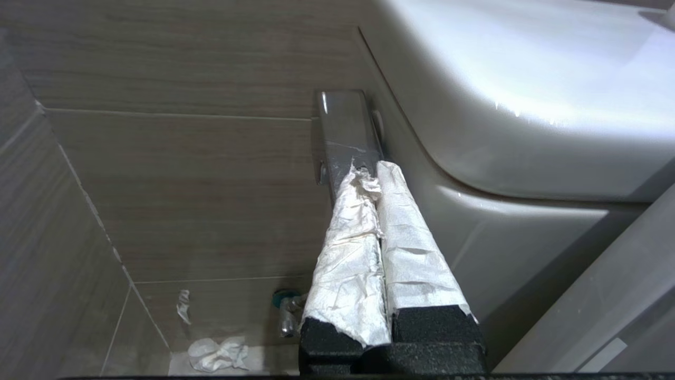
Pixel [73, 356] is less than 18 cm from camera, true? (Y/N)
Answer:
N
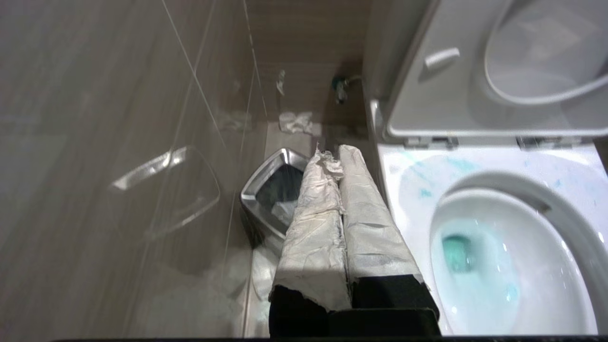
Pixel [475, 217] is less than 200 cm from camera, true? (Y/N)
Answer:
Y
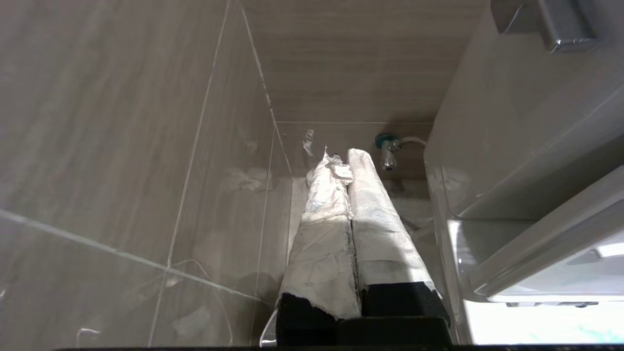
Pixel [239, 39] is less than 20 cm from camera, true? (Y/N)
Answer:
N
